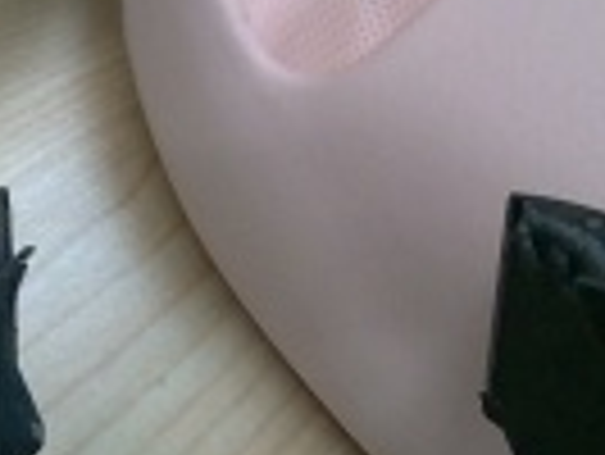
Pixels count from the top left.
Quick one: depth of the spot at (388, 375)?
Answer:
Maybe 14.8 centimetres.
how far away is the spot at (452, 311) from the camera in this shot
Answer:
The depth is 13.7 centimetres.
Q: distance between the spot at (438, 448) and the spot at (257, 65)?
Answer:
About 6.2 centimetres.
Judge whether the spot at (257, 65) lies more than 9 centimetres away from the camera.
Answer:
yes
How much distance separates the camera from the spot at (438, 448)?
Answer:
Maybe 14.8 centimetres.
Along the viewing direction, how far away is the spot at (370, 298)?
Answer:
Depth: 14.6 centimetres.
